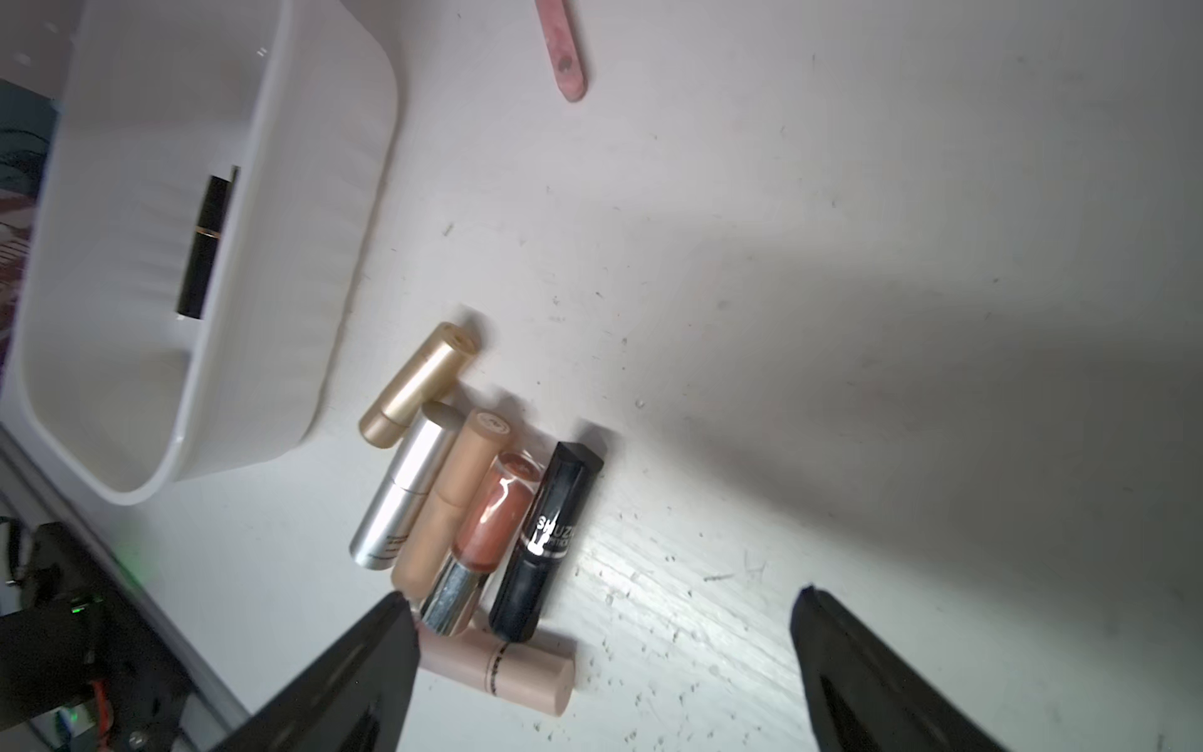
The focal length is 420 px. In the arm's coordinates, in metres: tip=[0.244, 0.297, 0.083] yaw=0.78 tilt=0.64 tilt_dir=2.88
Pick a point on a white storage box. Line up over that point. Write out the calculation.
White storage box: at (207, 87)
Where the gripper would land: (672, 528)
Gap right in the picture ≈ -0.272 m
Gap up in the picture ≈ 0.217 m
Picture right, in the arm's axes = (cos(yaw), sin(yaw)) = (cos(0.78), sin(0.78)) = (0.711, 0.703)
Picture up, in the arm's axes = (-sin(yaw), cos(yaw)) = (-0.703, 0.711)
Move = gap right × picture right + gap up × picture up = -0.272 × (0.711, 0.703) + 0.217 × (-0.703, 0.711) = (-0.346, -0.037) m
New position = tip + move = (0.244, 0.297) + (-0.346, -0.037) = (-0.102, 0.260) m
Distance to move = √((-0.346)² + (-0.037)²) = 0.348 m
Lined up already (within 0.02 m)? 0.348 ≥ 0.02, so no
